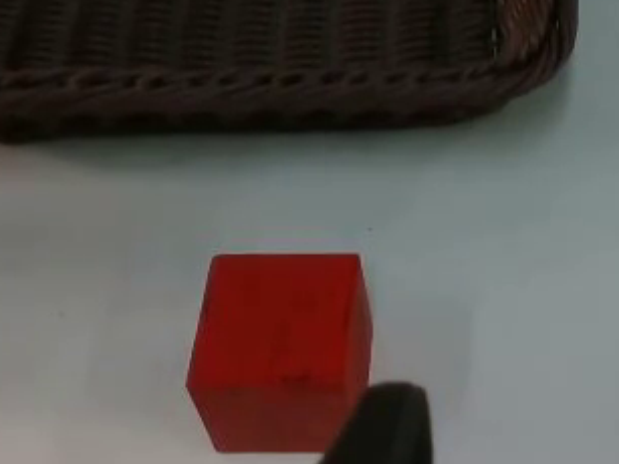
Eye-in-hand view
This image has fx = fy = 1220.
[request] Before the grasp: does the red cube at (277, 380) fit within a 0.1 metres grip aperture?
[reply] yep
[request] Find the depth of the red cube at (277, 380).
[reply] about 0.377 metres
